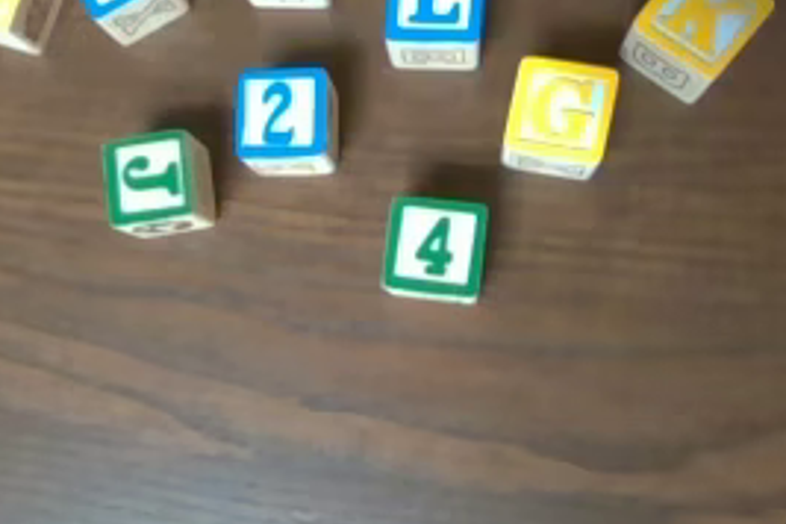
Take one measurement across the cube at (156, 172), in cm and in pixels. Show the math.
True size ≈ 3.4 cm
Edge pixels: (151, 133), (165, 232)
Apparent size = √((165 − 151)² + (232 − 133)²) = 100 px
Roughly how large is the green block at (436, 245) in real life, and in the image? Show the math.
True size ≈ 3.2 cm
Edge pixels: (430, 300), (441, 200)
Apparent size = √((441 − 430)² + (300 − 200)²) = 101 px
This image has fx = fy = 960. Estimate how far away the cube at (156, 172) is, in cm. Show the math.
Distance = focal length × true size / apparent size = 960 × 3.4 / 100 = 32.6 cm
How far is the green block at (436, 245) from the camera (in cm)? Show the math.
Distance = focal length × true size / apparent size = 960 × 3.2 / 101 = 30.4 cm
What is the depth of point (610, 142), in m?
0.322
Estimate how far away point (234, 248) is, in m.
0.347
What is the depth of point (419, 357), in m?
0.330
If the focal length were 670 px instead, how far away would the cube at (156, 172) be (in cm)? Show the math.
Distance = focal length × true size / apparent size = 670 × 3.4 / 100 = 22.8 cm
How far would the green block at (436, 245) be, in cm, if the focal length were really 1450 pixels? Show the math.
Distance = focal length × true size / apparent size = 1450 × 3.2 / 101 = 45.9 cm
